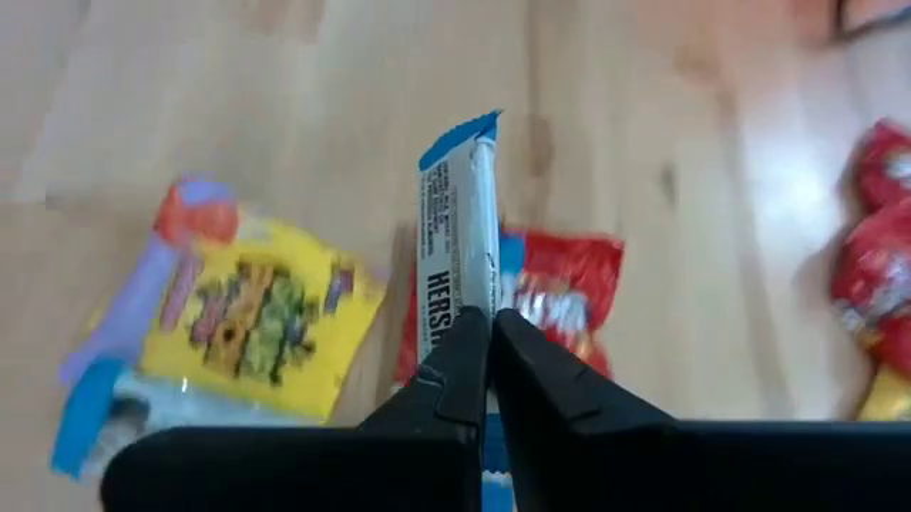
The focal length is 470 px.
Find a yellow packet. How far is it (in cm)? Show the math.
Location: (271, 305)
Opposite edges: (172, 280), (352, 358)
Apparent span = √((352 - 172)² + (358 - 280)²) = 196 px
Physical span ≈ 6.4 cm
Depth = focal length × physical span / apparent span = 470 × 6.4 / 196 = 15.3 cm
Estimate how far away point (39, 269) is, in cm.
15.0
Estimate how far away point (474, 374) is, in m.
0.072
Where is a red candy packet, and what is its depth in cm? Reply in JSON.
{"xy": [884, 151], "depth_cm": 25.1}
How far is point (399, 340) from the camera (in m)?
0.169
